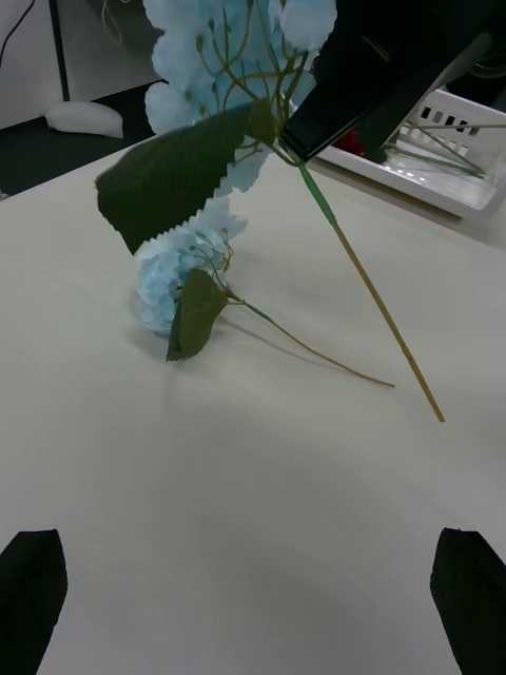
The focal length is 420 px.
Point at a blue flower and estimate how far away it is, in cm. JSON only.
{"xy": [163, 266], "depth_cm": 38.5}
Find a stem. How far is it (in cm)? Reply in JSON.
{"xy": [384, 310], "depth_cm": 50.2}
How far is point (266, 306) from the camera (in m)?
0.471
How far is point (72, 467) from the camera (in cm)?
31.6
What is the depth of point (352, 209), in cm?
65.2
